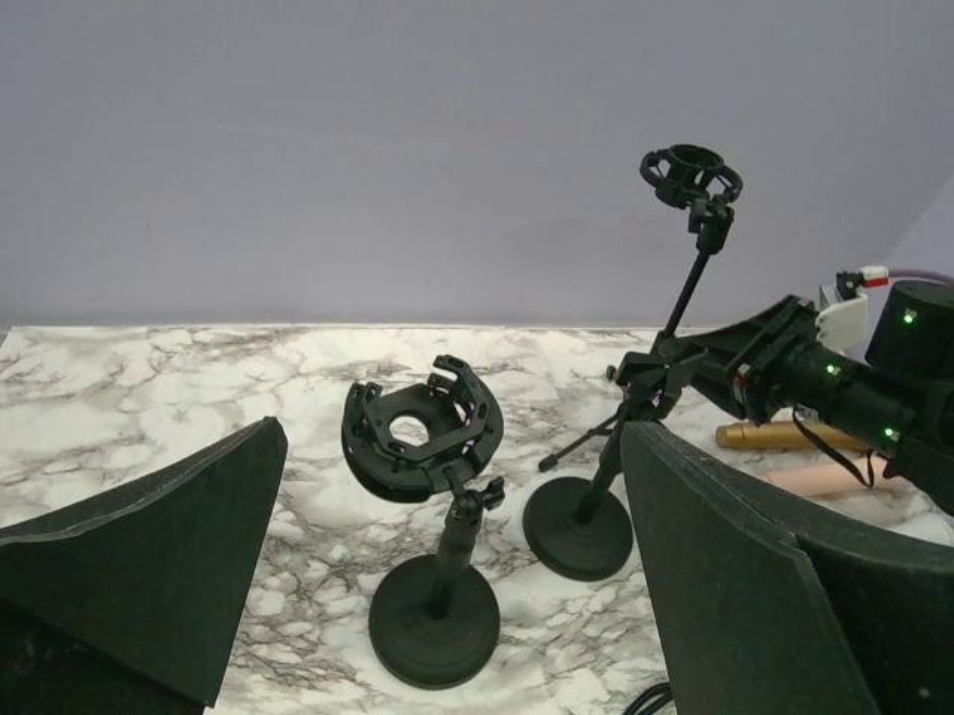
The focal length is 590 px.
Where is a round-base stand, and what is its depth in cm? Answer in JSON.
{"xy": [585, 551], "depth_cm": 54.8}
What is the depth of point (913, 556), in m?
0.061
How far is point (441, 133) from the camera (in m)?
0.599
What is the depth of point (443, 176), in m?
0.632
